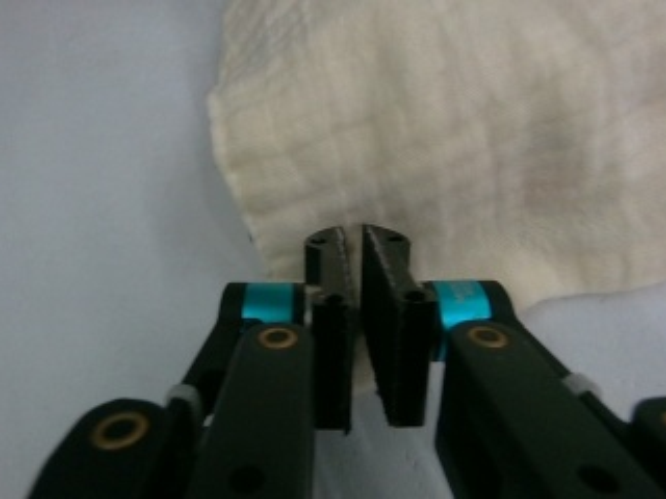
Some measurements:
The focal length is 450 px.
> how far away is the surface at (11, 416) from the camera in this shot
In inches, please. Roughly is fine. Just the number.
4
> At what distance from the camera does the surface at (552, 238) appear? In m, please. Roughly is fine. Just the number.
0.10
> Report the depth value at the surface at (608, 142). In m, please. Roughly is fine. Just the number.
0.11
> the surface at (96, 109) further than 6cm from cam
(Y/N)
Y.
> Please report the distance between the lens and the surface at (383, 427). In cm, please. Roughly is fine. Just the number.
10
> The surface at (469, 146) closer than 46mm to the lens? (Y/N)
N.
